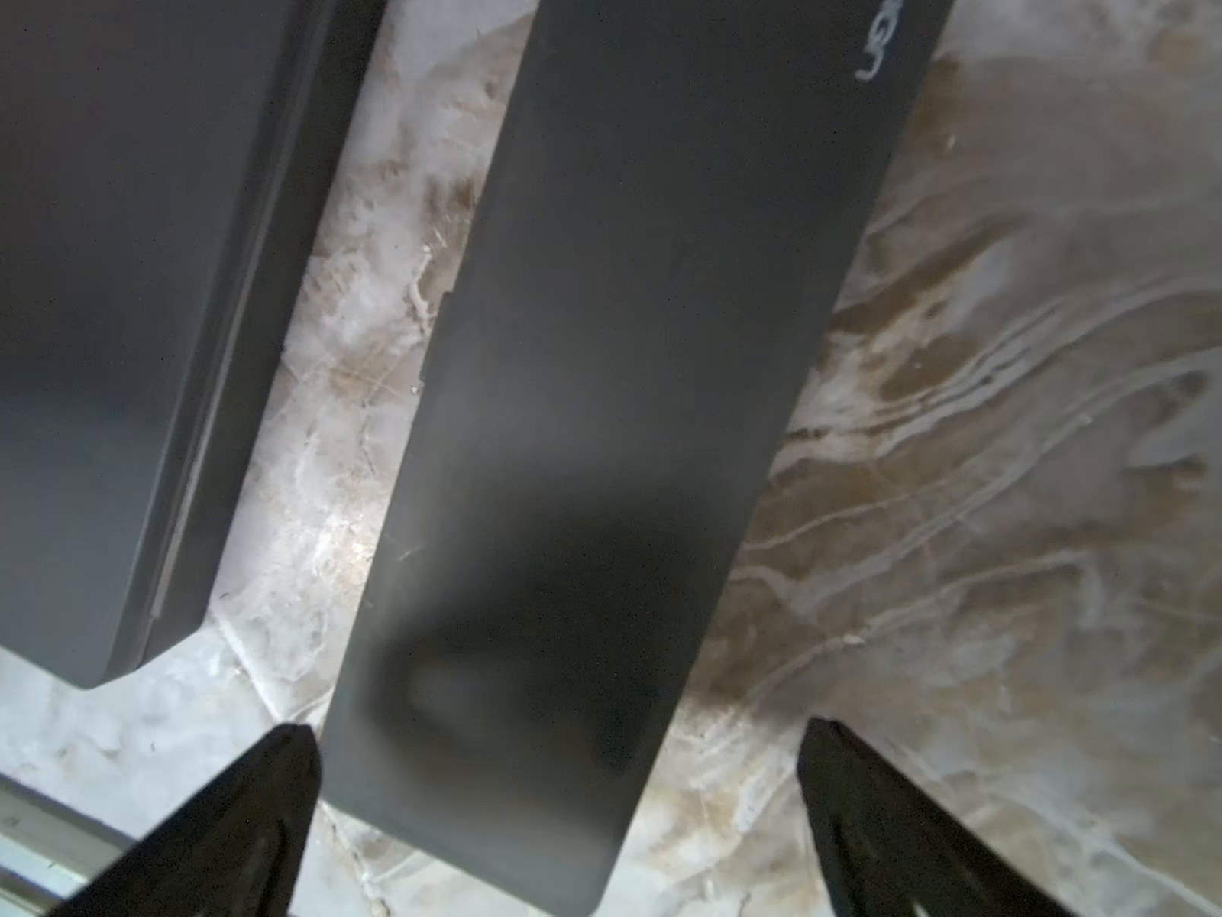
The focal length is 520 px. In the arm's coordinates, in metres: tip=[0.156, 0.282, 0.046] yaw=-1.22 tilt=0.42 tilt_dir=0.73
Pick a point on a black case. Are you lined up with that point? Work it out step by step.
Black case: at (153, 125)
Going straight down, the gripper lands at: (572, 724)
Gap right in the image ~ -0.086 m
Gap up in the image ~ 0.112 m
Image right, in the arm's axes = (cos(yaw), sin(yaw)) = (cos(-1.22), sin(-1.22)) = (0.344, -0.939)
Image up, in the arm's axes = (-sin(yaw), cos(yaw)) = (0.939, 0.344)
Move = gap right * image right + gap up * image up = -0.086 * (0.344, -0.939) + 0.112 * (0.939, 0.344) = (0.076, 0.119) m
New position = tip + move = (0.156, 0.282) + (0.076, 0.119) = (0.232, 0.401) m
Length of the move = sqrt(0.076**2 + 0.119**2) = 0.141 m
Lined up (within 0.02 m)? 0.141 >= 0.02, so no
